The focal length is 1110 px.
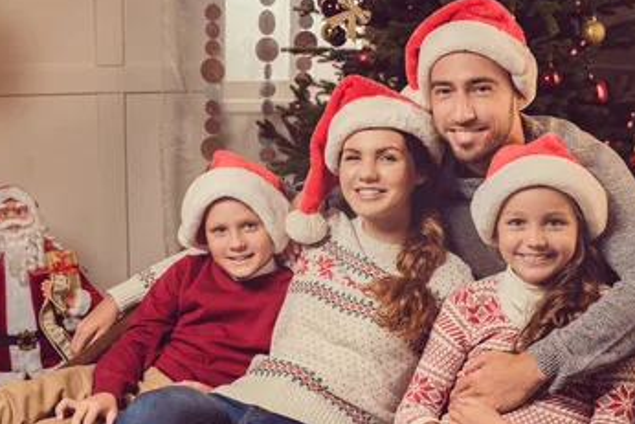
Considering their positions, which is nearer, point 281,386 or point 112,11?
point 281,386

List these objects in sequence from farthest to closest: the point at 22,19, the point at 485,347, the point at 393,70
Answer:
the point at 22,19 > the point at 393,70 > the point at 485,347

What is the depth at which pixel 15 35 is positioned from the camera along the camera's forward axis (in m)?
3.66

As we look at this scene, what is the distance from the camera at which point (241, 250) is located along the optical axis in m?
2.31

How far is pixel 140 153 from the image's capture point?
3.87 m

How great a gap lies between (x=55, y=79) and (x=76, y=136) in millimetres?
207

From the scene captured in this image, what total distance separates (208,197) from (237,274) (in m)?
0.17

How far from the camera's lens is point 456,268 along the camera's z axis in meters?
2.20

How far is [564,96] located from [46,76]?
1.74 m

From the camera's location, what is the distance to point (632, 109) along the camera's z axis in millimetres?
3230

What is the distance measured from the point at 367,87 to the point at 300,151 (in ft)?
3.35

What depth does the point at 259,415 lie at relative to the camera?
6.92 ft

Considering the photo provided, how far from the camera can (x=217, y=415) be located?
2021 mm

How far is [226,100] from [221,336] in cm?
158

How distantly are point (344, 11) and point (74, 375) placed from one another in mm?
1309

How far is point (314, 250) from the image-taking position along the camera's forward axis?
229 cm

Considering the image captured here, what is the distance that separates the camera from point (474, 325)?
6.75 feet

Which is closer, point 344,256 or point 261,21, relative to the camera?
point 344,256

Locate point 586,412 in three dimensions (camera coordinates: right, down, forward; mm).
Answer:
(471, 352, 1974)

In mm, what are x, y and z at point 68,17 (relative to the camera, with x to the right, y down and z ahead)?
(-839, -657, 3729)

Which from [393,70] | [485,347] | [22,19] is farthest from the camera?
[22,19]

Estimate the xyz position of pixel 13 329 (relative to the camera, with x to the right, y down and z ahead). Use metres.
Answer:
(-0.91, 0.35, 3.25)

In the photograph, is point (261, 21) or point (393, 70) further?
point (261, 21)
